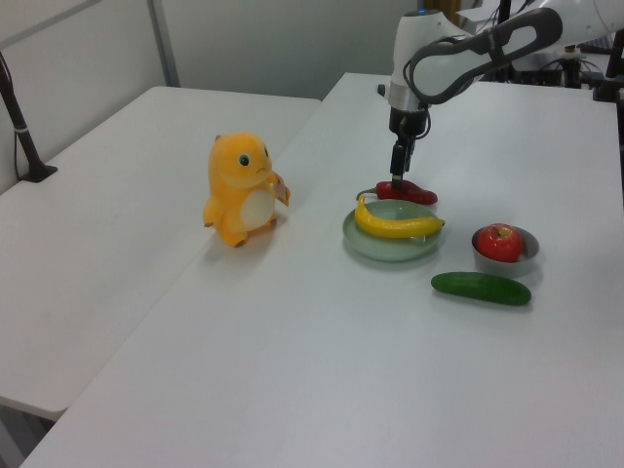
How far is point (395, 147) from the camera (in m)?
1.180
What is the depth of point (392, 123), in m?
1.201
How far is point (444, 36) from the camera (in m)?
1.082
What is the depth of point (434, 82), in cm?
100.8
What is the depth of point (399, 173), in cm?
119.8
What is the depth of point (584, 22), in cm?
90.5
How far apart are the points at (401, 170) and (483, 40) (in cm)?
31.5
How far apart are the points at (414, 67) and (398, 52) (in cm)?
11.2
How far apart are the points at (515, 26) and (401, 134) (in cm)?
32.5
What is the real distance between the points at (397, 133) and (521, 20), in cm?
34.0
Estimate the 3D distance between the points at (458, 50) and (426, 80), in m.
0.071
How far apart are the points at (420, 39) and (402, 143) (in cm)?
20.7
